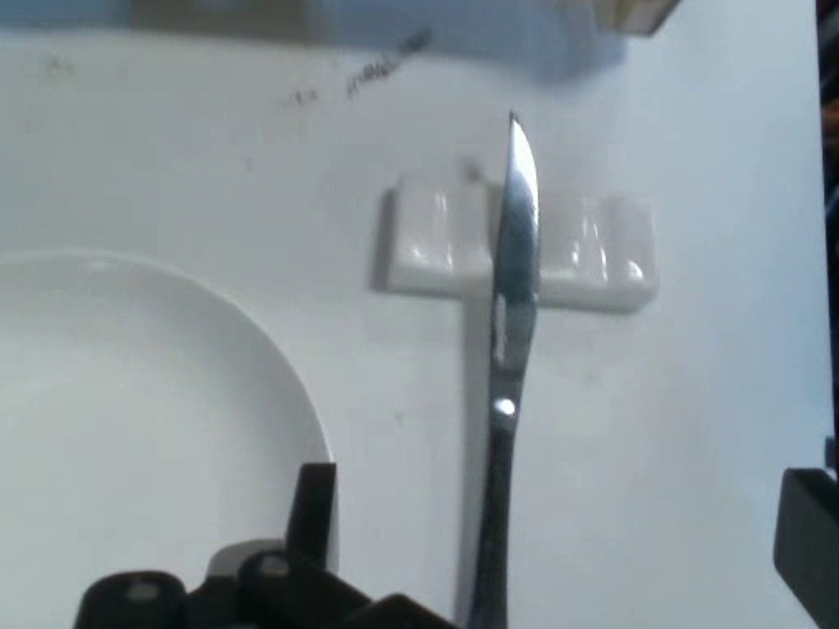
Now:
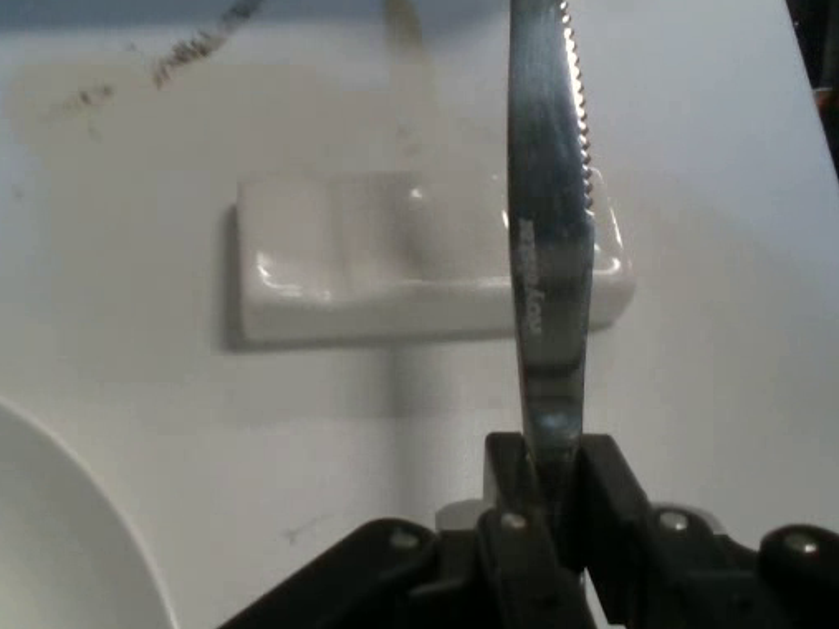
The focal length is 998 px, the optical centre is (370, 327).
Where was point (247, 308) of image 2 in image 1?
[392, 264]
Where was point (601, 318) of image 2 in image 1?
[629, 305]
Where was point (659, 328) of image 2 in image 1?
[670, 318]
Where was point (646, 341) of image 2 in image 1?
[659, 326]
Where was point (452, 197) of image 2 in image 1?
[542, 209]
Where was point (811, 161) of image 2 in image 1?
[808, 212]
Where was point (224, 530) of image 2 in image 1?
[358, 407]
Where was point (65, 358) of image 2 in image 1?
[269, 279]
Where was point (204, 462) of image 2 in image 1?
[350, 362]
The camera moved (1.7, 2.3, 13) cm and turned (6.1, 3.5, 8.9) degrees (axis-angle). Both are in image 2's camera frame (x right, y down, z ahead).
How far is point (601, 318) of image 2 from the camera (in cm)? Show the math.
In image 1: (629, 305)
Lens distortion: small
With the camera's turn undone = (629, 305) rotated by (-6.1, -3.5, -8.9) degrees = (567, 376)
Disparity in y = 376 − 318 = 58 px
Pixels from centre = 376 − 327 = 49 px
Depth = (focal length × move down − pixels from centre × move ahead) ÷ disparity = (998 × 2.3 − 49 × 13) ÷ 58 = (2295.4 − 637) ÷ 58 = 1658.4 ÷ 58 = 28.6 cm
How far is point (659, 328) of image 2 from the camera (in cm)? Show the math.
In image 1: (670, 318)
Lens distortion: small
With the camera's turn undone = (670, 318) rotated by (-6.1, -3.5, -8.9) degrees = (609, 382)
Disparity in y = 382 − 328 = 54 px
Pixels from centre = 382 − 327 = 55 px
Depth = (focal length × move down − pixels from centre × move ahead) ÷ disparity = (998 × 2.3 − 55 × 13) ÷ 54 = (2295.4 − 715) ÷ 54 = 1580.4 ÷ 54 = 29.3 cm
